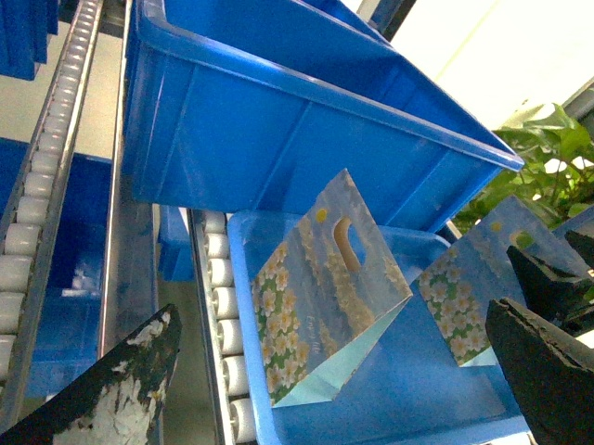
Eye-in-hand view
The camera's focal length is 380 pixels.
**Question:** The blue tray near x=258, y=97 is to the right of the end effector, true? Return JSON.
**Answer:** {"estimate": false}

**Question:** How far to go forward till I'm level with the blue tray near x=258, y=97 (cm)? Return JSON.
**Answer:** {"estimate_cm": 24}

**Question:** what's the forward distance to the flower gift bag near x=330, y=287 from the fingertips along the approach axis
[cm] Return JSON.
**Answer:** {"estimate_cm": 13}

